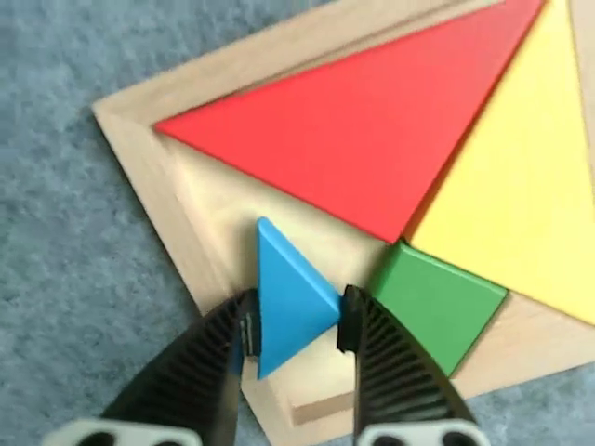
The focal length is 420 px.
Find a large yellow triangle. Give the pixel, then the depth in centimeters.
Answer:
(521,186), 10.8 centimeters

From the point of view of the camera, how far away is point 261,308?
114mm

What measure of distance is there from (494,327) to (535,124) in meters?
0.06

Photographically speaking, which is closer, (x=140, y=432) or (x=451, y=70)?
(x=140, y=432)

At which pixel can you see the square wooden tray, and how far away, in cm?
[158,199], 10.8 cm

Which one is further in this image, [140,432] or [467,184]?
[467,184]

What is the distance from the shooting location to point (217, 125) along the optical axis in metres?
0.10

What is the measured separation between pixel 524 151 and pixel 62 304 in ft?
0.46

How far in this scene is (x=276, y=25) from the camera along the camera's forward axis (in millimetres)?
102

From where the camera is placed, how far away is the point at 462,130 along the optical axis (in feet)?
0.34

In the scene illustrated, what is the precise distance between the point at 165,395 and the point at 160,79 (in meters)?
0.07

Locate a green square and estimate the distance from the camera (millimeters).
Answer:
[432, 302], 119 millimeters

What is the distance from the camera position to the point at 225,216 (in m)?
0.12

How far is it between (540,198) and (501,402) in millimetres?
78

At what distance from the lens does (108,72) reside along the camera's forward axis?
10.6 centimetres

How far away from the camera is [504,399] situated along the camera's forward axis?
0.14m

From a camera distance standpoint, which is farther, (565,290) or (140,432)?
(565,290)

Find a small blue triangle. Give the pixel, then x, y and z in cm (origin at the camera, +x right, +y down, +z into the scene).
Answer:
[287, 298], at (-0.6, 2.0, 11.2)

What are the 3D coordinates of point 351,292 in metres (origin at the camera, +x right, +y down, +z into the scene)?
(0.012, 0.019, 0.115)

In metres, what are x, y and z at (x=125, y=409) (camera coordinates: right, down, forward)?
(-0.034, 0.034, 0.078)

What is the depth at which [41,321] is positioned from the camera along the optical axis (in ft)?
0.43

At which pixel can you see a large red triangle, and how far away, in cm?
[363, 130], 10.2 cm
